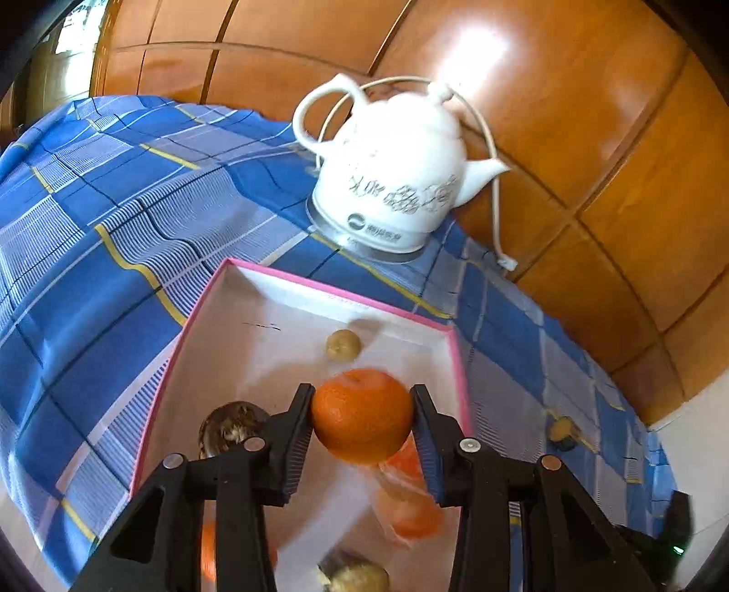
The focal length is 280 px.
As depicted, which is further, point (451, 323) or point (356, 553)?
point (451, 323)

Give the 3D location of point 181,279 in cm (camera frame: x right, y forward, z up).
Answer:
(-13.6, 17.7, 2.9)

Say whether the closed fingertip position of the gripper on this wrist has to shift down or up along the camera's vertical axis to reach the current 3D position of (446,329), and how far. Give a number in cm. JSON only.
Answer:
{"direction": "up", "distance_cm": 2.6}

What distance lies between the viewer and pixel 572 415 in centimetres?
29.7

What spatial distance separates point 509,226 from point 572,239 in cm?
11.8

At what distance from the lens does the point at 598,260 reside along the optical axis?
13.96 inches

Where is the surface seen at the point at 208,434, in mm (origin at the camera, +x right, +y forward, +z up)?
(-75, 114, -57)

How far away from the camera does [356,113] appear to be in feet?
0.736

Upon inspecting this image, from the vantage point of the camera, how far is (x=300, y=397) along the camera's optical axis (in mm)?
102

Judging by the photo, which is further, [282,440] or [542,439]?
[542,439]

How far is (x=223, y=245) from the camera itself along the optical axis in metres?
0.217

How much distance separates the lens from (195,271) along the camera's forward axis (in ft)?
0.617

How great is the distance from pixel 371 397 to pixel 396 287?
193 millimetres

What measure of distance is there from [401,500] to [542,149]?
18.17 inches

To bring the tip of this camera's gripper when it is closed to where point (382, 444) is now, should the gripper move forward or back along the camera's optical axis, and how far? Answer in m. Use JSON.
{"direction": "back", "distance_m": 0.041}

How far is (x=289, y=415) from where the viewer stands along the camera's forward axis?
9.2 centimetres

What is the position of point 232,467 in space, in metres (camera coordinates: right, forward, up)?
(-0.036, 0.064, -0.042)

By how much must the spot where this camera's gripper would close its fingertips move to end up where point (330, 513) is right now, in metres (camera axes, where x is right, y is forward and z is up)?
(-0.018, 0.003, -0.078)

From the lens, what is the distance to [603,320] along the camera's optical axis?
0.409 m

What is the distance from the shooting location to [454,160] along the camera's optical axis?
0.755ft

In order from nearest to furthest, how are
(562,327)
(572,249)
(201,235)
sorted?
(201,235)
(572,249)
(562,327)

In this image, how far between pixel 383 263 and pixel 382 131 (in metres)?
0.138

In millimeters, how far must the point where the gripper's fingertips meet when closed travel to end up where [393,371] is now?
86

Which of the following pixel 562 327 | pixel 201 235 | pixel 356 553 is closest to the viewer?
pixel 356 553

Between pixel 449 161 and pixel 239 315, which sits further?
pixel 449 161

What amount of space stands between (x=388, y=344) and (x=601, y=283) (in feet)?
1.478

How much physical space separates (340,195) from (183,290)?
0.168 metres
